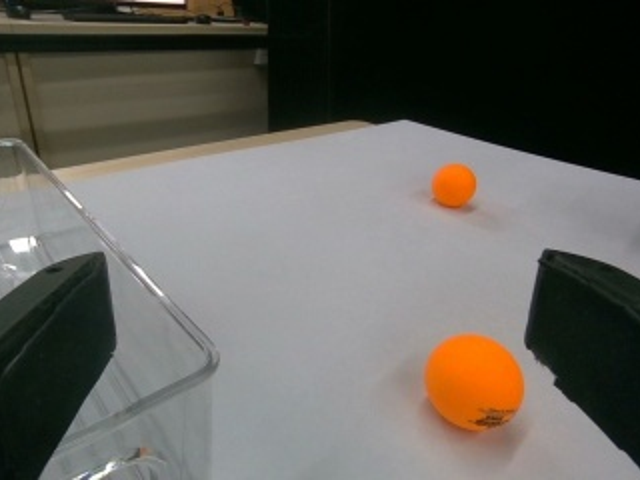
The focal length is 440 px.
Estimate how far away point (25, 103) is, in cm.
133.8
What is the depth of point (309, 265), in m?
0.307
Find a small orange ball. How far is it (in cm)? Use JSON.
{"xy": [455, 181], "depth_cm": 39.5}
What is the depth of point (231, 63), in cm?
175.8
